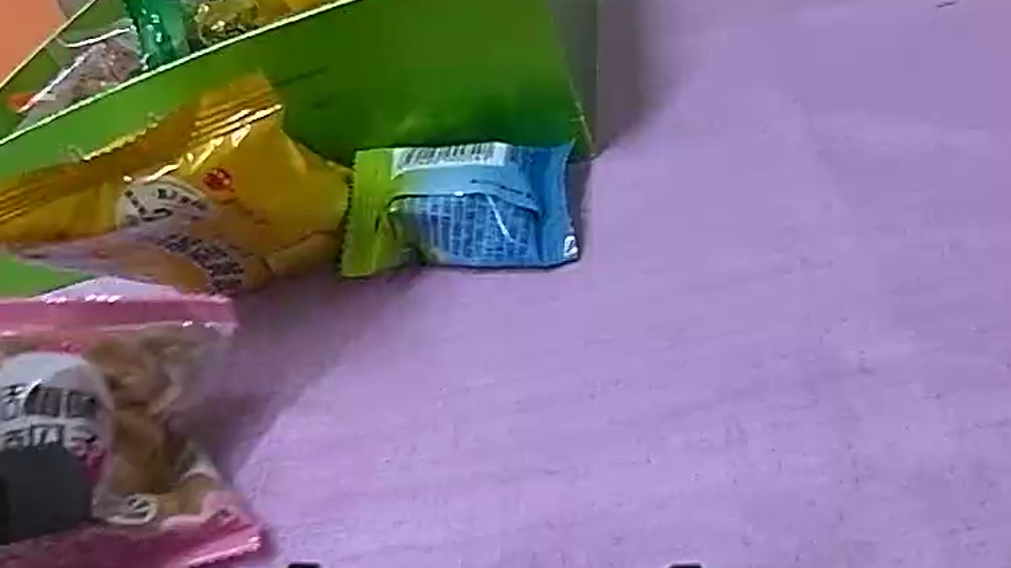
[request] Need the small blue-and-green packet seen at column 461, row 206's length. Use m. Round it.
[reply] 0.06 metres
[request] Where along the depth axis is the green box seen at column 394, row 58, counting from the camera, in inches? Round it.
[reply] 9 inches
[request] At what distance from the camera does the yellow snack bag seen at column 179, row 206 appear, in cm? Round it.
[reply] 17 centimetres
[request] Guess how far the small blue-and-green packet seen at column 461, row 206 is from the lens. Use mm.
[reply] 211 millimetres
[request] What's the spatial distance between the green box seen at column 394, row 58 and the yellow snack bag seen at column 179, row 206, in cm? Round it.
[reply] 8 centimetres
